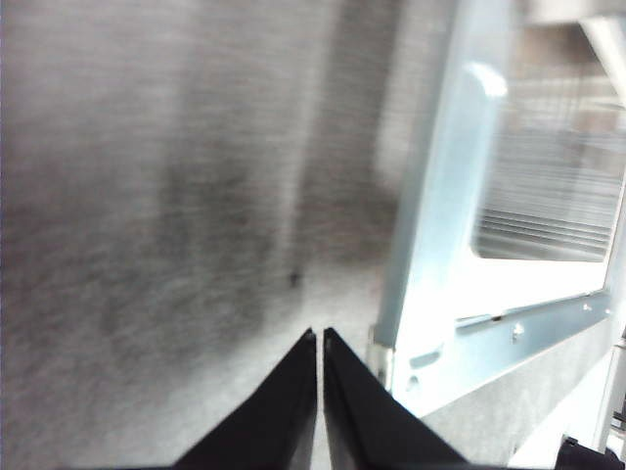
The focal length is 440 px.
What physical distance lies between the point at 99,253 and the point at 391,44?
11.2 centimetres

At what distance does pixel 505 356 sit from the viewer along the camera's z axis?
15.5 centimetres

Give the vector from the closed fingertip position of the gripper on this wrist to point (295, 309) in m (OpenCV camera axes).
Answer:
(-0.009, -0.006, 0.016)

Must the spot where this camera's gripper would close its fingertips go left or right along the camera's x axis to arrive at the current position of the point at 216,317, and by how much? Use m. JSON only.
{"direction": "left", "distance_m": 0.028}

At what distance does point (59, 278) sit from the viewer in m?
0.088

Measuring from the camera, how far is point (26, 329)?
0.279 feet

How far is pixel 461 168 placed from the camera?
0.109m

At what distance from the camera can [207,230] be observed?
0.110 m

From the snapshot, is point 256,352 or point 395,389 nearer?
point 395,389

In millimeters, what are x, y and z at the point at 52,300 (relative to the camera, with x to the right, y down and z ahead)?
(-52, 13, 87)

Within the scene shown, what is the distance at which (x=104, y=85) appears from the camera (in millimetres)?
87

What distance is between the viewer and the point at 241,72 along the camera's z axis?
0.356ft

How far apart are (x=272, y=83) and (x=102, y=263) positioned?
2.39 inches

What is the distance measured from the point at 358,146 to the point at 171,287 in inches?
2.96

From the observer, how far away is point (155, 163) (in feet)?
0.319

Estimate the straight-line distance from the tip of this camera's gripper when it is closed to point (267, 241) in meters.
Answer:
0.032

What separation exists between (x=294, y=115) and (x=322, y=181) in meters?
0.023

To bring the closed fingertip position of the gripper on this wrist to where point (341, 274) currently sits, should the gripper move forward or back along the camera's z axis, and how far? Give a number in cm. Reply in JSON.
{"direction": "forward", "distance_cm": 2.9}

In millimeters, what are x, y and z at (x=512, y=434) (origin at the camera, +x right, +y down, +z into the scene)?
(150, 155, 349)

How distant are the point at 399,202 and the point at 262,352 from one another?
0.077 m

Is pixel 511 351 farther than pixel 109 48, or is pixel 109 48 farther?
pixel 511 351

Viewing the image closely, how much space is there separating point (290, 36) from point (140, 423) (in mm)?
104

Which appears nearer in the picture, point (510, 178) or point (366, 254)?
point (366, 254)

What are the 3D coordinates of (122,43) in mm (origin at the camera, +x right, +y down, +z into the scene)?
(-39, -38, 88)

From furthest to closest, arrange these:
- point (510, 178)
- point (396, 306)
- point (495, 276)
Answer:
point (510, 178) → point (495, 276) → point (396, 306)

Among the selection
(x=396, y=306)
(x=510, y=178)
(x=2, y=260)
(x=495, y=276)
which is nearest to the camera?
(x=2, y=260)

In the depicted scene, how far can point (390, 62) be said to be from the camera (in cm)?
15.0
